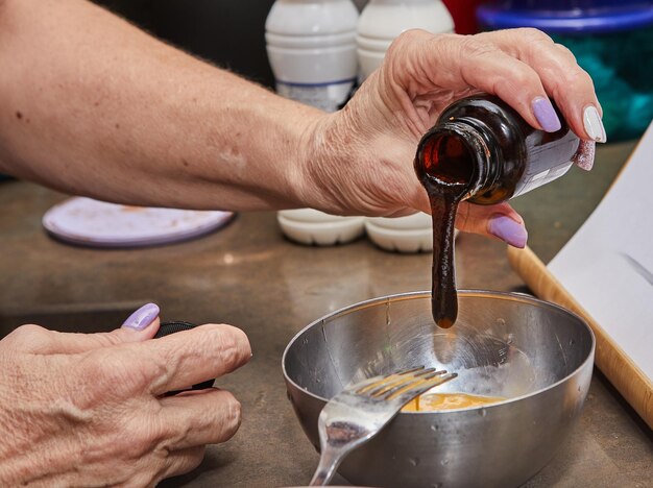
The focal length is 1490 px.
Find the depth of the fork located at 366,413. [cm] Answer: 67.4 cm
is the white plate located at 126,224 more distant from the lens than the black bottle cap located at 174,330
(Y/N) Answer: Y
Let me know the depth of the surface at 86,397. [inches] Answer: 28.1 in
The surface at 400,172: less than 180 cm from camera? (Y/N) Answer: Y
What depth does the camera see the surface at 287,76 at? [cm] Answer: 103.5 cm
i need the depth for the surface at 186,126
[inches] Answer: 36.7 in
